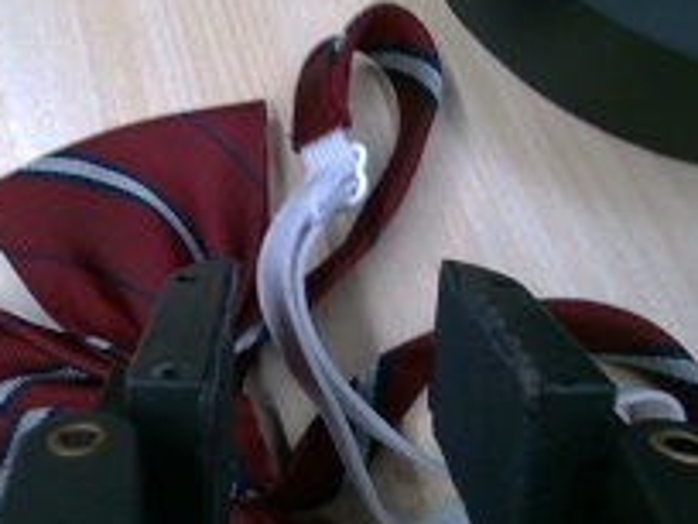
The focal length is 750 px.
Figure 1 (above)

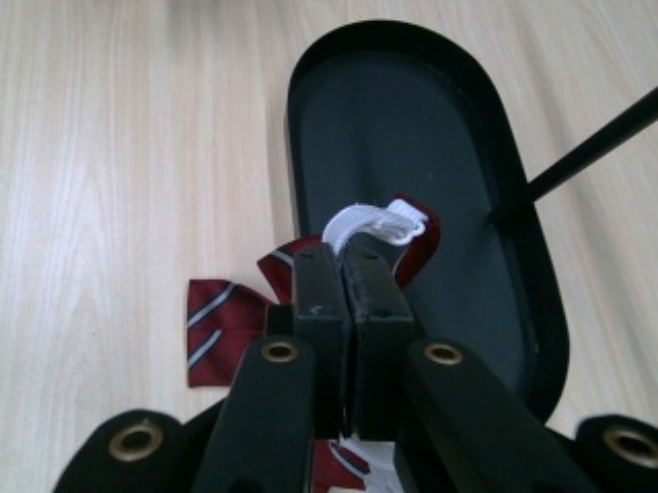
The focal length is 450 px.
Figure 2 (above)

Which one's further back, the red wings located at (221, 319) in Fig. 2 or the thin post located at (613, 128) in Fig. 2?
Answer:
The red wings
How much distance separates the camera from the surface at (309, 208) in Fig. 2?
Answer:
0.299 m
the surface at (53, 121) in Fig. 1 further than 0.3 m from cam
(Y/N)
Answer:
N
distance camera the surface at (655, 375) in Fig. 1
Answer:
0.132 m
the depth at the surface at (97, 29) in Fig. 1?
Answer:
0.154 m
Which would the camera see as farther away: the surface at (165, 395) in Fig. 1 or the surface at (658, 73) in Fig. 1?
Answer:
The surface at (658, 73) in Fig. 1
